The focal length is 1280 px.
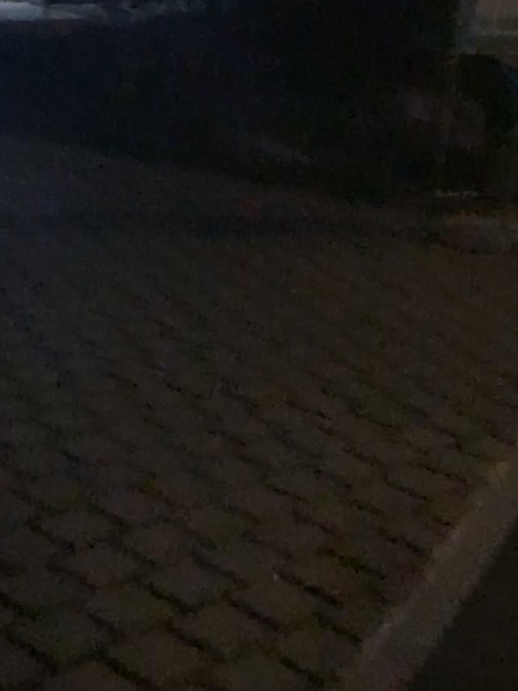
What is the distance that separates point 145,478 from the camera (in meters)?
3.59

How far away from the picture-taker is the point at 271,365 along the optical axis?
4.62 meters

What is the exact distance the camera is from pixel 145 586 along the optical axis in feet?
9.80

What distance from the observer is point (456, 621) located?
2957mm

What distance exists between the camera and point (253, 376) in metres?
4.48

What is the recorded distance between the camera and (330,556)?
10.5 feet

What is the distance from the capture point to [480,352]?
4.99 metres

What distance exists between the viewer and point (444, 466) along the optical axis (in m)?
3.84
